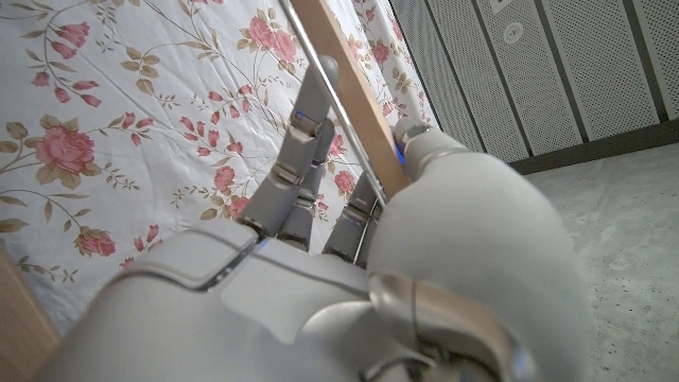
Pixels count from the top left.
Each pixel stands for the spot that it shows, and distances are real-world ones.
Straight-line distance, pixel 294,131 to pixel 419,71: 1568 mm.
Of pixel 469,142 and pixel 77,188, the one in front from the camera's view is pixel 77,188.
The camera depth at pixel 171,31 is 405 mm.
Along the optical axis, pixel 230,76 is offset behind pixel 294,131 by 334 mm.
